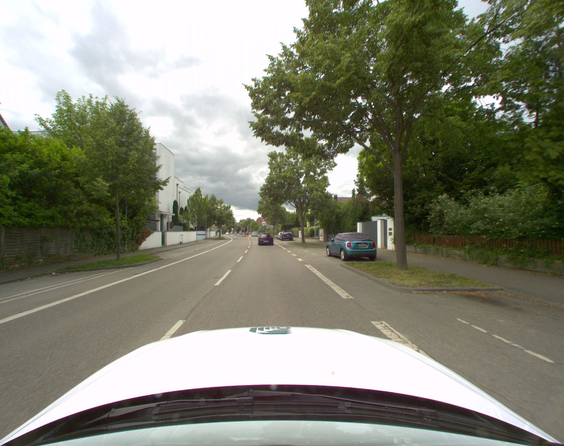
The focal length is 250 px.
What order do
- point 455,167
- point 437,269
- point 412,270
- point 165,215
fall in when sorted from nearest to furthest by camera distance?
point 412,270 < point 437,269 < point 455,167 < point 165,215

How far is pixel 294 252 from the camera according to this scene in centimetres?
1862

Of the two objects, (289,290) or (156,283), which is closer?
(289,290)

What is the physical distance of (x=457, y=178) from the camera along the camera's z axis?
16134 millimetres

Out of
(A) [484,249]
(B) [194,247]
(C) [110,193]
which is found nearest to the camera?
(A) [484,249]

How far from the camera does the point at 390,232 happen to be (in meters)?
17.8

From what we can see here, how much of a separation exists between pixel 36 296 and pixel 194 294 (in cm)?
410

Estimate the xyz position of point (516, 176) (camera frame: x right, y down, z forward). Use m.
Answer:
(6.06, -1.18, 7.01)

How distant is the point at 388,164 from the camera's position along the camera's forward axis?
875cm

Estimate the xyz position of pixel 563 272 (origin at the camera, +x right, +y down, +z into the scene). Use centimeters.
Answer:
(812, 143, 781)

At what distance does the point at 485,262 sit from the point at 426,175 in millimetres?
6275

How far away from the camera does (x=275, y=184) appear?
2698 centimetres

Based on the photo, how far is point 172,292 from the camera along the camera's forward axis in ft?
21.0

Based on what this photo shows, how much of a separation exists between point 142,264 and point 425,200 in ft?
51.0

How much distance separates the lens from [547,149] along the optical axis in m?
6.47

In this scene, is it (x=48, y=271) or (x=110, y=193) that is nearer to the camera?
(x=48, y=271)

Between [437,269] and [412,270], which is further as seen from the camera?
[437,269]

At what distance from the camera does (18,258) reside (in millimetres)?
10038

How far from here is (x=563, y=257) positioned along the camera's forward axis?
7.82 meters

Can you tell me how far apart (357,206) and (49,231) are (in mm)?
22322

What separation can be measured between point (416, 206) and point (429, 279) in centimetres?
858

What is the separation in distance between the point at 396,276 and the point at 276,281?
11.7ft

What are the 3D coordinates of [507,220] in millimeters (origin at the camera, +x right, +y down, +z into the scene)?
(7545, -58, 9009)
